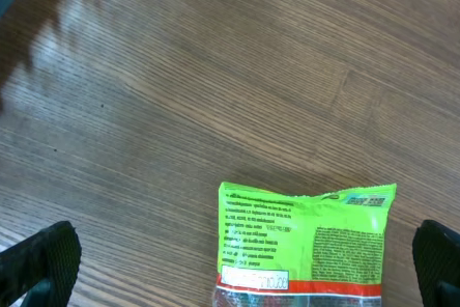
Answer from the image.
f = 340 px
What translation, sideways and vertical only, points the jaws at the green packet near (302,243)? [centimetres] Correction is 3.8 centimeters right and 11.2 centimeters down.
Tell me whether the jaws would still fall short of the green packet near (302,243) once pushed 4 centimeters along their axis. yes
